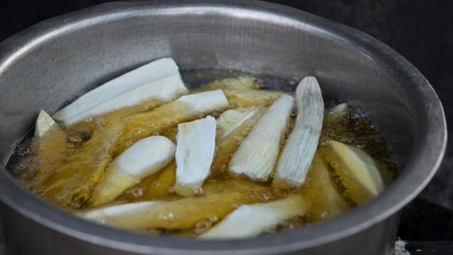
The scene depth at the white cassava piece located at <127, 91> is 83.7 cm.
From where the picture was taken, the cut vegetable piece located at <168, 212> is about 69.8 cm away.
The actual distance between the white cassava piece located at <127, 91> and the cut vegetable piece located at <168, 212> is close to 17.1 cm.
A string stretched from pixel <428, 105> to pixel <142, 16> would measure 28.1 cm.
The distance between the lens and pixel <428, 105> is 74.6 cm.
